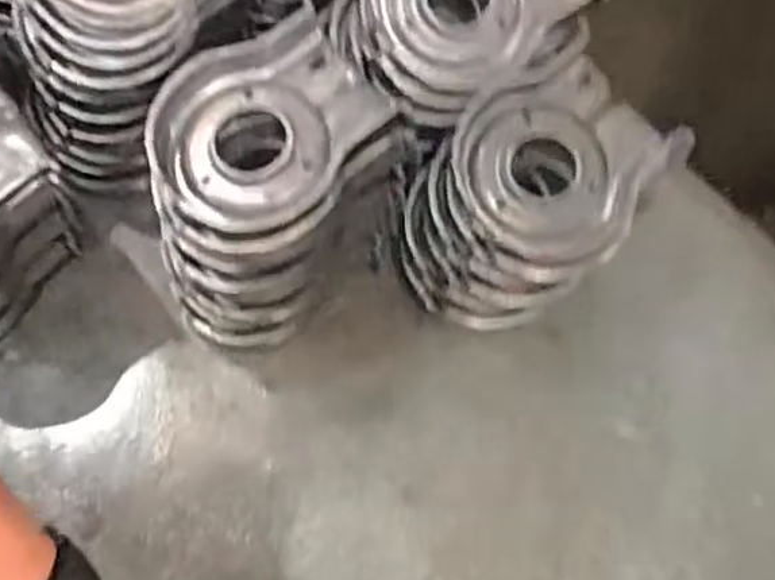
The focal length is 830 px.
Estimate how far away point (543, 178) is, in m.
0.445
